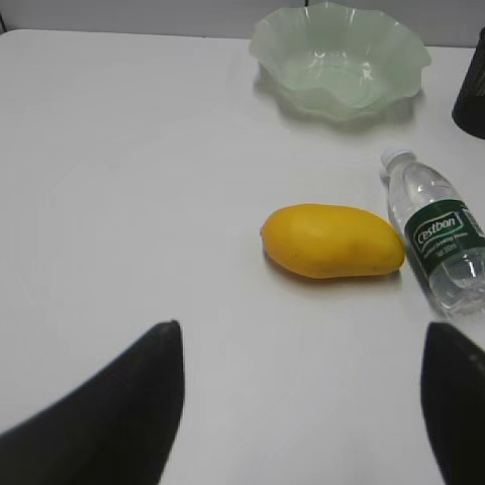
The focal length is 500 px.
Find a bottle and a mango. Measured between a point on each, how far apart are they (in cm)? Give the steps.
Bottle: at (464, 268), depth: about 39.3 cm
Mango: at (317, 241), depth: about 39.5 cm
Difference in the image plane: about 11.7 cm
Depth difference = 39.5 - 39.3 = 0.2 cm
Straight-line distance = sqrt(difference in the image plane^2 + depth difference^2) = sqrt(11.7^2 + 0.2^2) = 11.7 cm
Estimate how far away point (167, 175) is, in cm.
49.9
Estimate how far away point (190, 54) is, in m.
0.649
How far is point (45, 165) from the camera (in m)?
0.495
